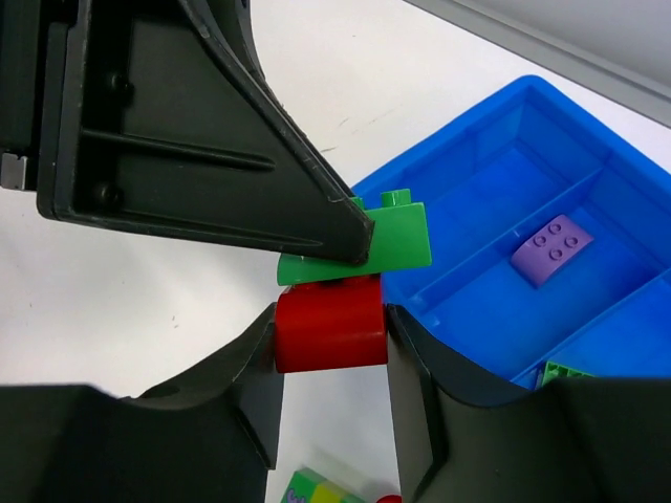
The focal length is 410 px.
- From the camera's view, the purple brick at [548, 250] is not on which side of the green brick at [399, 245]: left or right? Answer in JSON.
- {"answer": "left"}
- Which side of the green brick at [399, 245], left or right as the camera sees it, would you poke so that it slides closer to the purple brick at [548, 250]? Answer in JSON.
- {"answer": "left"}
- Making a collage where they overlap and the real depth order is kept, which of the green brick at [399, 245] or the purple brick at [548, 250] goes behind? Answer in JSON.
- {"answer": "the purple brick"}
